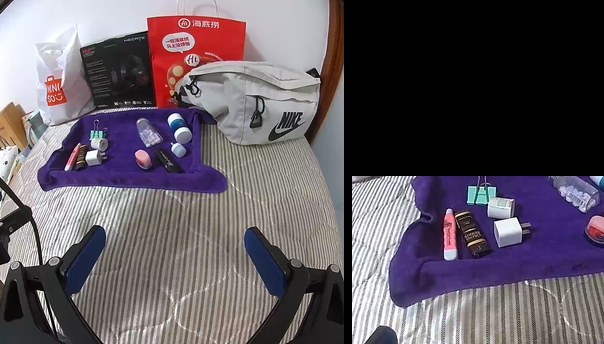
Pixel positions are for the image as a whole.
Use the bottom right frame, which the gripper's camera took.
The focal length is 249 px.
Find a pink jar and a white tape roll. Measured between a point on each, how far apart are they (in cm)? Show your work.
Pink jar: pixel (598, 230), depth ≈ 29.2 cm
White tape roll: pixel (500, 207), depth ≈ 31.9 cm
Gap in the image plane ≈ 12.6 cm
Depth gap = 31.9 - 29.2 = 2.7 cm
Total distance = √(gap in the image plane² + depth gap²) = √(12.6² + 2.7²) = 12.9 cm
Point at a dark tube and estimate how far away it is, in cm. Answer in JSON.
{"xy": [473, 238], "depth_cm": 30.8}
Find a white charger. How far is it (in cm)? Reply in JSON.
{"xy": [507, 232], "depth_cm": 29.4}
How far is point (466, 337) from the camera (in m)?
0.247
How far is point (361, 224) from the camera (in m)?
0.353
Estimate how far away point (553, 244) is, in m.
0.314
